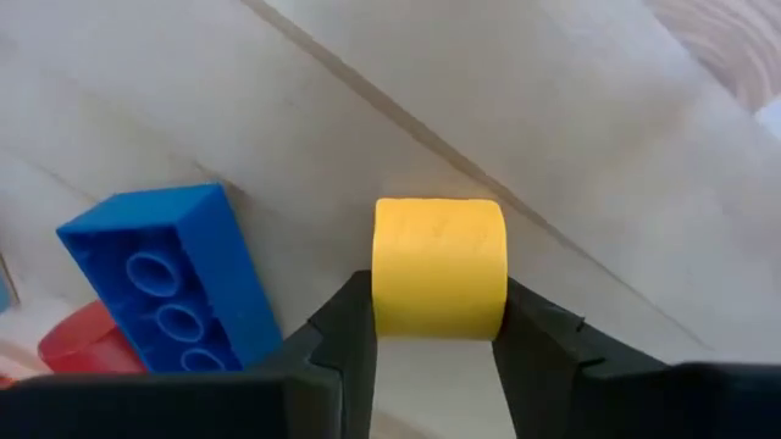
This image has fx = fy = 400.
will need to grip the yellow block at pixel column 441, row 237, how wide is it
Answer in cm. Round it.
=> 3
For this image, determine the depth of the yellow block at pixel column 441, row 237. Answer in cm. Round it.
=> 9
